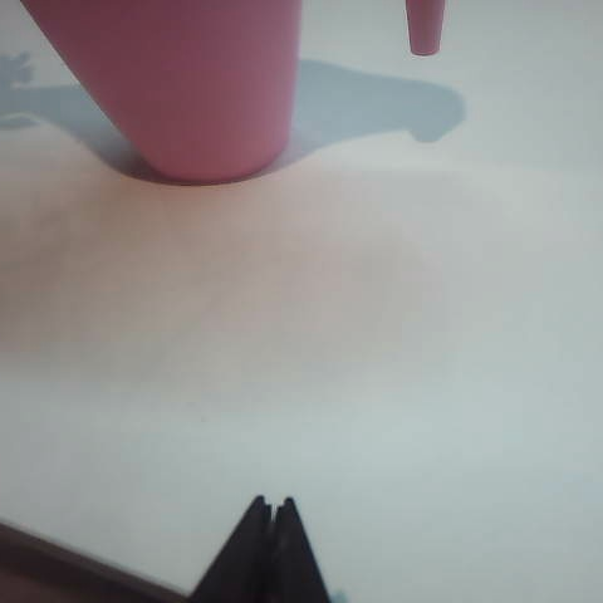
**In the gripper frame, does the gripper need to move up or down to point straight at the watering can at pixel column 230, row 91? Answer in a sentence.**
For pointing at the watering can at pixel column 230, row 91, the required vertical shift in gripper coordinates is up.

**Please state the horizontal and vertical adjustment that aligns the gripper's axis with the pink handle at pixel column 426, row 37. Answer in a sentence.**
Aligning the claw with the pink handle at pixel column 426, row 37 in the gripper's own frame takes 5cm to the right and 5cm up.

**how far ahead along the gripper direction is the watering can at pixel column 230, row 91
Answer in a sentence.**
The fingertips would draw level with the watering can at pixel column 230, row 91 after a forward move of 20cm.

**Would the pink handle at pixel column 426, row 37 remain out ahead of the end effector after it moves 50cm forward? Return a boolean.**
false

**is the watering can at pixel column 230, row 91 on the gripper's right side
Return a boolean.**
false

